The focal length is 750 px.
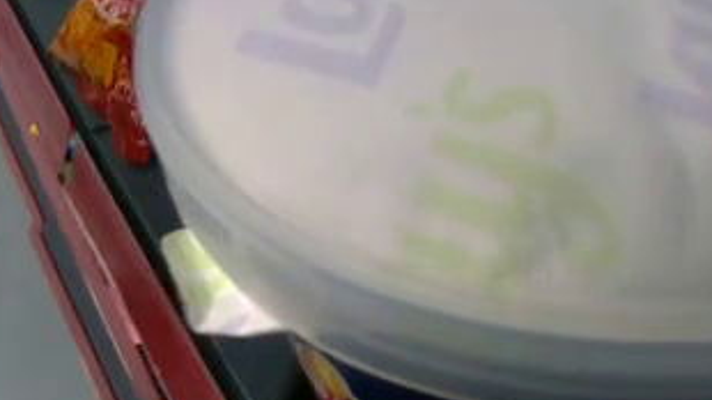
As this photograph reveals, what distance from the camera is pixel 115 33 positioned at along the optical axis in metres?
0.545

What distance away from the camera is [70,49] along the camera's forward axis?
57.8 cm

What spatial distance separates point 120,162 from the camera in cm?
55.2

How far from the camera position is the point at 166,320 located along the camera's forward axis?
0.454 m

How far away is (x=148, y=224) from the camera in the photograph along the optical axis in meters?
0.511

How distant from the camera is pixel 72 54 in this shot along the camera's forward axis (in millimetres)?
575

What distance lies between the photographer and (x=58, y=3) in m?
0.717

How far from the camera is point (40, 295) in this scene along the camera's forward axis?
5.280 feet

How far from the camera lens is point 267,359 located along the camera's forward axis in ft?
1.411
